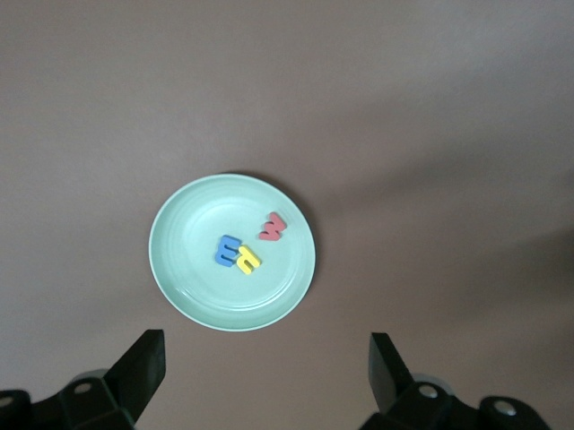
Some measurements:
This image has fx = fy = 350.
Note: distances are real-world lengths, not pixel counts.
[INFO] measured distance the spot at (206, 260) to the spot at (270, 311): 0.10 m.
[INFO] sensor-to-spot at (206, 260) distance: 0.44 m.
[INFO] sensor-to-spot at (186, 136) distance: 0.41 m.
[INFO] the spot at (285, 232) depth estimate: 0.43 m.
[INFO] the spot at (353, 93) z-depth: 0.39 m.
